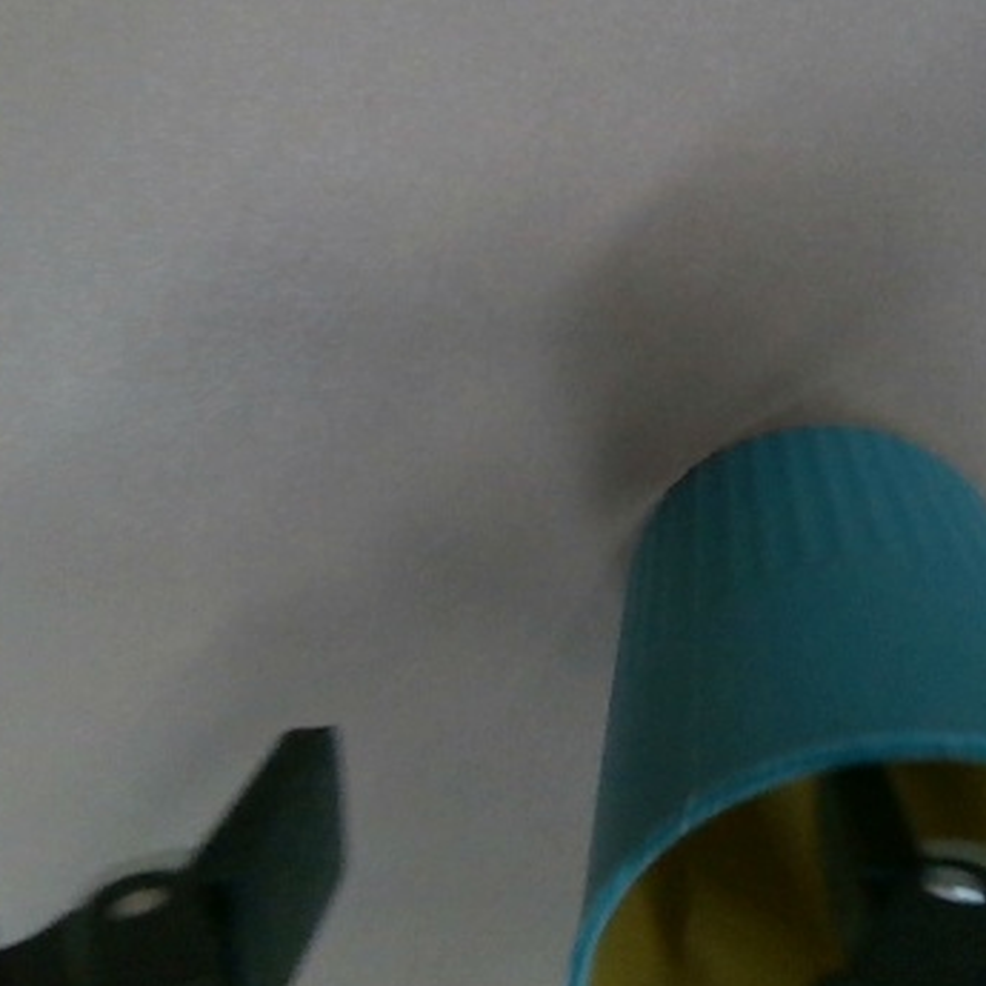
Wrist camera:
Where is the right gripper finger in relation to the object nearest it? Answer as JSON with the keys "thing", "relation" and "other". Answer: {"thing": "right gripper finger", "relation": "in", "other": "teal cup"}
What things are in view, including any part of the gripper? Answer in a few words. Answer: A teal cup, two dark gripper fingers, a plain grey surface
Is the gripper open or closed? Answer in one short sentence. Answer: The gripper is open.
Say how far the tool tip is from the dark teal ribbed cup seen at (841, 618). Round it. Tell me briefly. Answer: The fingertips are 5 cm from the dark teal ribbed cup seen at (841, 618).
